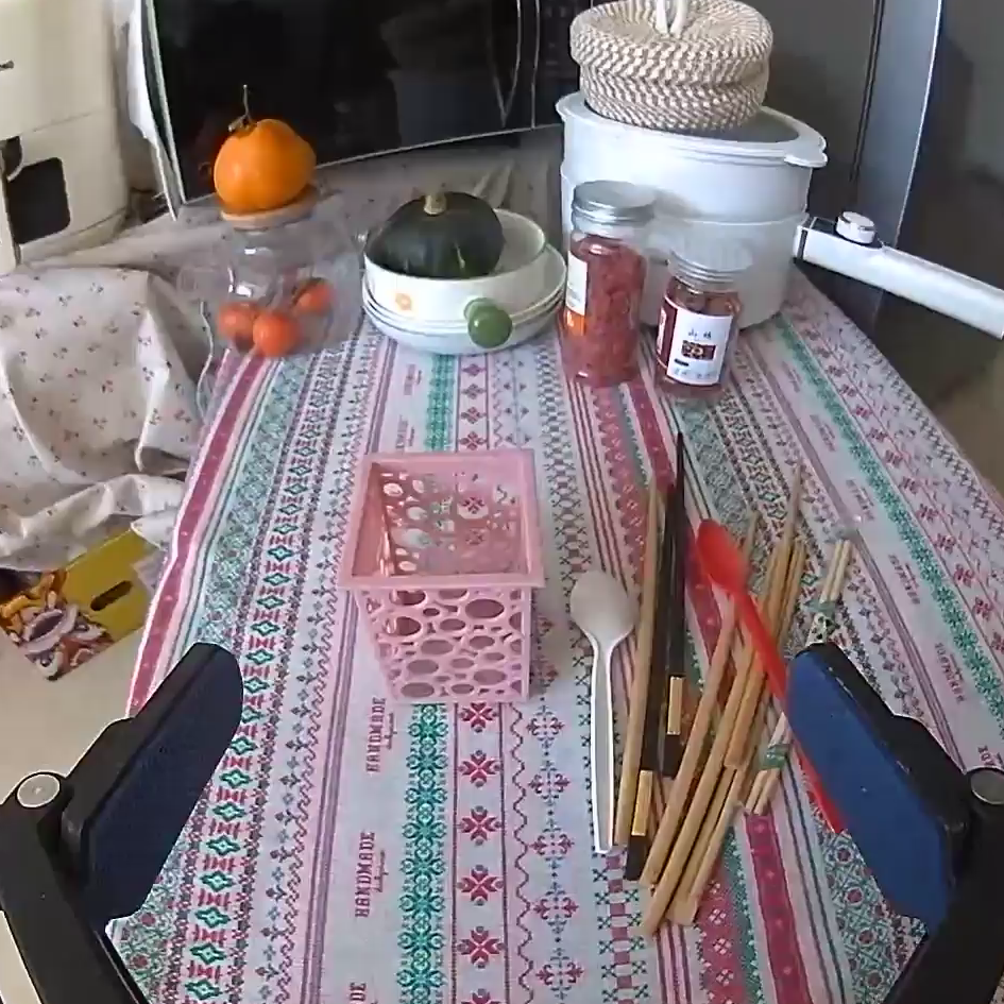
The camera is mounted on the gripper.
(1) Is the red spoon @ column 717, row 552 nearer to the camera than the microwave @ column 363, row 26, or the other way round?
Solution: The red spoon.
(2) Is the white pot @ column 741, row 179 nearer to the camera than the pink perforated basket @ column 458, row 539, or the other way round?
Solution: The pink perforated basket.
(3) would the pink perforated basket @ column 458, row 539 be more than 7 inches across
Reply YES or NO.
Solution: NO
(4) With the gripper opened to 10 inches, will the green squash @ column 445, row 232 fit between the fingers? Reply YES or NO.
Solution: YES
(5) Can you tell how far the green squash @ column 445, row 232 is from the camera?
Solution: About 18.8 inches.
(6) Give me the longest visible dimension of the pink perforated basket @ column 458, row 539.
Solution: It measures roughly 4.6 inches.
